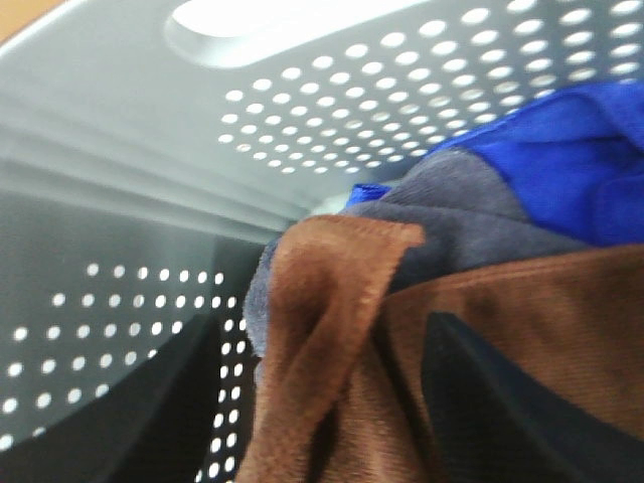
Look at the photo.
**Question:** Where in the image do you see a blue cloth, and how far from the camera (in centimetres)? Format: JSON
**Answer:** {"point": [564, 162], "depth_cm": 16.5}

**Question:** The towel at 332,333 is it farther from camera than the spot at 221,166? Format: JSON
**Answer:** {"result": false}

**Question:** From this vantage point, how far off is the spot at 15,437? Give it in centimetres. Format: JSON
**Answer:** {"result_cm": 14.7}

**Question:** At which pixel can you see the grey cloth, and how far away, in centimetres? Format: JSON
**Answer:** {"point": [453, 201], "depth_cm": 17.8}

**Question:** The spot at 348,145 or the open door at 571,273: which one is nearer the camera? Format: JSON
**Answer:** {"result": null}

